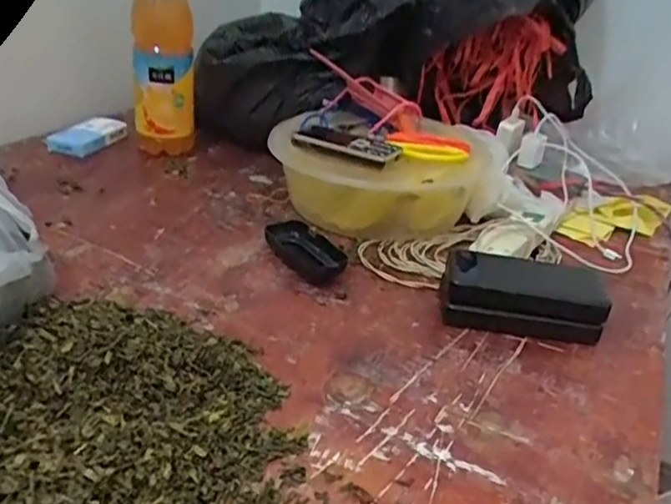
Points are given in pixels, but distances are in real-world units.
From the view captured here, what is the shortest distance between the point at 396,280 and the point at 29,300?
36.0 centimetres

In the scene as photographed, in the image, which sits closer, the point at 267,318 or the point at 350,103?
the point at 267,318

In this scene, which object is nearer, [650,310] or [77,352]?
[77,352]

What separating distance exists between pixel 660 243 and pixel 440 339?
408 mm

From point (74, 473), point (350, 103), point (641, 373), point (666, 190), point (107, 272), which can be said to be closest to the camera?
point (74, 473)

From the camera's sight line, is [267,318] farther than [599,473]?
Yes

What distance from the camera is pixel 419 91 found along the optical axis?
3.407ft

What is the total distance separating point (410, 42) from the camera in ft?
3.05

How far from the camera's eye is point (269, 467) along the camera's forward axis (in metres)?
0.44

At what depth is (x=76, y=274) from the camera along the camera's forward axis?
62.0cm

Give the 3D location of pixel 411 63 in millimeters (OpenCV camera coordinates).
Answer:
(121, -300, 976)

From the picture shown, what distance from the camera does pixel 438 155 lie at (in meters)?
0.72

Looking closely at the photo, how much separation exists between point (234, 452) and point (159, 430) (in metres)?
0.06

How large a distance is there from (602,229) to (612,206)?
0.06 m

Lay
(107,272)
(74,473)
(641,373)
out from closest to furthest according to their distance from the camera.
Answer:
(74,473), (641,373), (107,272)

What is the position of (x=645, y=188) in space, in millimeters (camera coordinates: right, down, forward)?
(499, -103, 991)

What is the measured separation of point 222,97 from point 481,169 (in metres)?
0.44

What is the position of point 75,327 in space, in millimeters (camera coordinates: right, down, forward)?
(-194, 56, 460)

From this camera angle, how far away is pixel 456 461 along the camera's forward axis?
461 millimetres

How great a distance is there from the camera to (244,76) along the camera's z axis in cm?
93.6

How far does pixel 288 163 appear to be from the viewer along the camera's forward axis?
74.4 cm

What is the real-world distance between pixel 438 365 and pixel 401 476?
0.14 m

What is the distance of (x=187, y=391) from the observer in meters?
0.47
